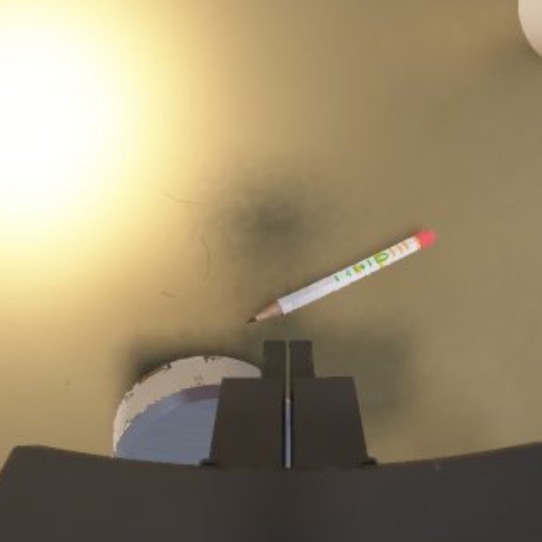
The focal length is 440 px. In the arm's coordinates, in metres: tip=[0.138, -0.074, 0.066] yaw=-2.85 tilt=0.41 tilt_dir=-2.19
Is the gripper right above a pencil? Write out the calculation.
Pencil: at (346, 276)
Where the gripper would land: (255, 310)
Offset right in the picture ≈ 0.041 m
Offset up in the picture ≈ 0.014 m
Picture right, in the arm's axes = (cos(yaw), sin(yaw)) = (cos(-2.85), sin(-2.85)) = (-0.958, -0.287)
Picture up, in the arm's axes = (-sin(yaw), cos(yaw)) = (0.287, -0.958)
Move = offset right × picture right + offset up × picture up = 0.041 × (-0.958, -0.287) + 0.014 × (0.287, -0.958) = (-0.035, -0.025) m
New position = tip + move = (0.138, -0.074) + (-0.035, -0.025) = (0.103, -0.099) m
Distance to move = √((-0.035)² + (-0.025)²) = 0.043 m
Lined up (within 0.02 m)? 0.043 ≥ 0.02, so no
